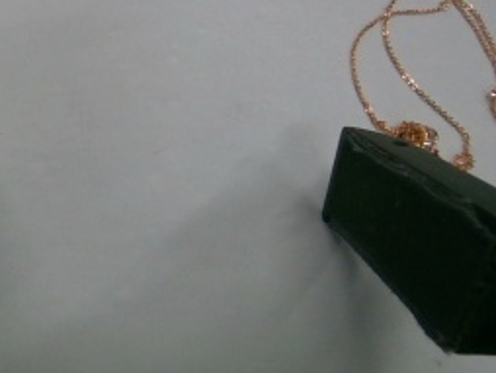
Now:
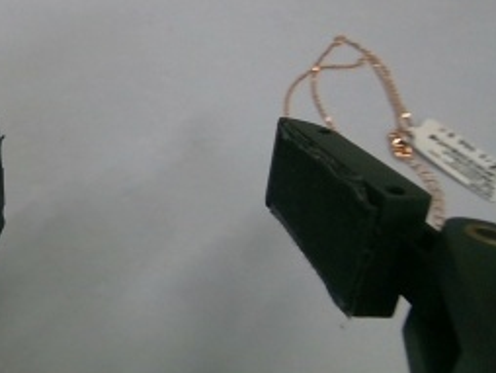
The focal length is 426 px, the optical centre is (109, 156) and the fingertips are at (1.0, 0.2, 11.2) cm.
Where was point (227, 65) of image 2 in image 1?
[276, 13]
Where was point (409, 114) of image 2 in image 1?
out of view
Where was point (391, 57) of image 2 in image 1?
[480, 0]
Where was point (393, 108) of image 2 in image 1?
[490, 60]
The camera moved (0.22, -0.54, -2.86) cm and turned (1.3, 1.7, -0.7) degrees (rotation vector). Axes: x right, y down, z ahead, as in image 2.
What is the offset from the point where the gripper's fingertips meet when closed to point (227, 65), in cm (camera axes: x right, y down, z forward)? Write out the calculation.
Match in image 1: (276, 13)
Lens distortion: small
Without the rotation = (276, 13) rotated by (-1.3, -1.7, 0.7) degrees = (262, 27)
Parallax in y = 27 − 65 = -38 px
Pixels from centre = 27 − 156 = -129 px
Depth = (focal length × move down − pixels from centre × move ahead) ÷ parallax = (426 × (-0.54) − (-129) × (-2.86)) ÷ (-38) = (-230.04 − 368.94) ÷ (-38) = -598.98 ÷ (-38) = 15.8 cm
Right of the camera = (x − centre x) × depth ÷ focal length = (227 − 109) × 15.8 ÷ 426 = 4.4 cm
Down from the camera = (y − centre y) × depth ÷ focal length = (65 − 156) × 15.8 ÷ 426 = -3.4 cm
From the fingertips = (right, down, depth) − fingertips = (4.4, -3.4, 15.8) − (1.0, 0.2, 11.2) = (3.4, -3.6, 4.6) cm
Would closing now pinch that exact spot? no
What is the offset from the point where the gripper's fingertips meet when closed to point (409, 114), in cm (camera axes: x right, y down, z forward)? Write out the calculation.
Match in image 1: out of view, so can't triangulate
Estimated depth ≈ 14.8 cm
Right of the camera = (x − centre x) × depth ÷ focal length = (409 − 109) × 14.8 ÷ 426 = 10.4 cm
Down from the camera = (y − centre y) × depth ÷ focal length = (114 − 156) × 14.8 ÷ 426 = -1.5 cm
From the fingertips = (right, down, depth) − fingertips = (10.4, -1.5, 14.8) − (1.0, 0.2, 11.2) = (9.4, -1.7, 3.6) cm
Would closing now pinch that exact spot? no
